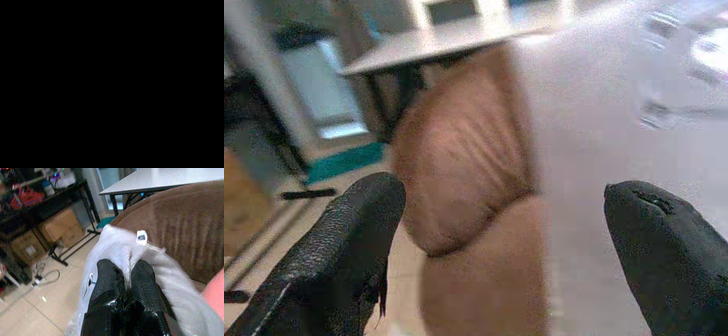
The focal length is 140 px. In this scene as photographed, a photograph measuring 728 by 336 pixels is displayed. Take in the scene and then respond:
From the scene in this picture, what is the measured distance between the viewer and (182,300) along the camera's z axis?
0.093 m

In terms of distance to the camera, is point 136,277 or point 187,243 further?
point 187,243

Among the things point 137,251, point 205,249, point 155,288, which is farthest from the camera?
point 205,249

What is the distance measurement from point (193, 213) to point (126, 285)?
588 millimetres

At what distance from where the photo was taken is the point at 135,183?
2.953 ft

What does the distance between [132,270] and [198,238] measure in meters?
0.577

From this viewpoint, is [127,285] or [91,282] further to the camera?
[91,282]

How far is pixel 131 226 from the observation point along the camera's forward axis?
25.43 inches

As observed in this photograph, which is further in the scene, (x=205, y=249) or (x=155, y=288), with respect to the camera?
(x=205, y=249)

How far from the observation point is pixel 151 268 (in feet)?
0.259

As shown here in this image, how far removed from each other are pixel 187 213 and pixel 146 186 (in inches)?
12.65

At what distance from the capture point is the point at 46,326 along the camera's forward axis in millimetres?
1084

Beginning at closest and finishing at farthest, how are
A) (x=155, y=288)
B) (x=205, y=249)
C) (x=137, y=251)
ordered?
1. (x=155, y=288)
2. (x=137, y=251)
3. (x=205, y=249)

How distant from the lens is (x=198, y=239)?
0.549 metres

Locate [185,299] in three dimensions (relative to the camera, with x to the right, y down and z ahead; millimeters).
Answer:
(49, 32, 95)

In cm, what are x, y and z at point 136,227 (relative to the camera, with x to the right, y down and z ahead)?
(10.7, -10.7, 64.5)

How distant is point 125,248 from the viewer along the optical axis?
97 millimetres

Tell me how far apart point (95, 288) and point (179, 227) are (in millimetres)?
598

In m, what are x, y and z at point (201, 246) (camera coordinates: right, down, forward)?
(0.344, -0.020, 0.549)

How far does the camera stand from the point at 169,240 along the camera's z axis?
2.023 ft

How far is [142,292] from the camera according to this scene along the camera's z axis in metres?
0.064

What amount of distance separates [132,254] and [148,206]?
0.608m

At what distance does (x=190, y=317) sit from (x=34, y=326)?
1348mm
